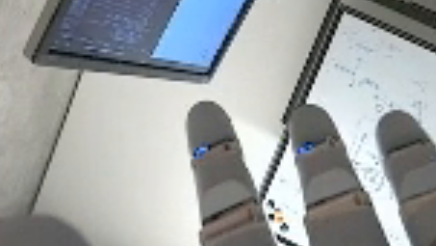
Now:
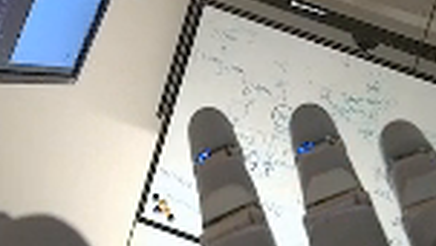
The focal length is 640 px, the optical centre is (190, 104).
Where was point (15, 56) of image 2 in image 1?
[157, 51]
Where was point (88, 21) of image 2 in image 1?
[229, 21]
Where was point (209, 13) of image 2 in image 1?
[347, 21]
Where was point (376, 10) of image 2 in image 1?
out of view
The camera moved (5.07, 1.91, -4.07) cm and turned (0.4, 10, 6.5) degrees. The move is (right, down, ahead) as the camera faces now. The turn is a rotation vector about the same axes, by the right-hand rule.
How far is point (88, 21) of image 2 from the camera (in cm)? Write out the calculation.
Match in image 1: (229, 21)
Lens distortion: small, but non-square pixels can throw off triangulation
Depth ≈ 138.3 cm
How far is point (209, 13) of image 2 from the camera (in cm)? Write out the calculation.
Match in image 1: (347, 21)
Lens distortion: small, but non-square pixels can throw off triangulation
Depth ≈ 227.4 cm
